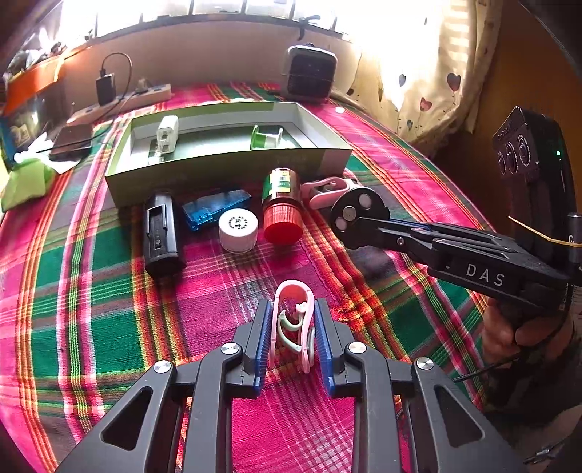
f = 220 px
How broad is the white-capped bottle, in cm? A rough figure will do.
3

As seen in the photo, which lies farther from the camera: the green spool or the black case?
green spool

Tell me which of the shallow green box and the pink clip is more distant from the lens.
shallow green box

Please identify which of the red cap and the white plug adapter is nearest the camera.
red cap

